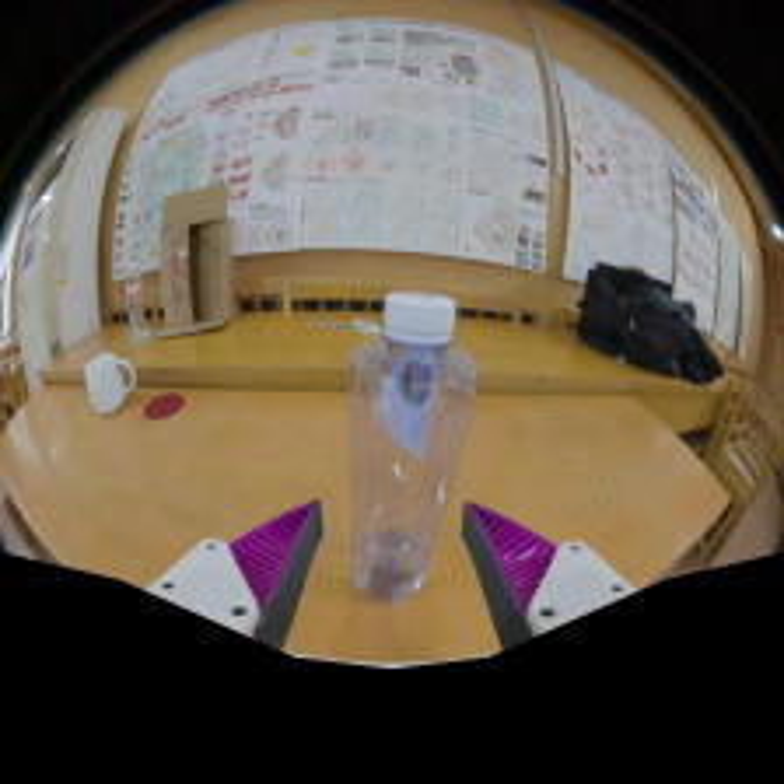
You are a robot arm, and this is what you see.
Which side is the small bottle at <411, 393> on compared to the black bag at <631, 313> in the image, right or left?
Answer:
Left
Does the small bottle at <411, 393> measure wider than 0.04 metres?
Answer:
Yes
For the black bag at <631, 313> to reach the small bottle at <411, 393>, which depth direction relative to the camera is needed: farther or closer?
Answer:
Closer
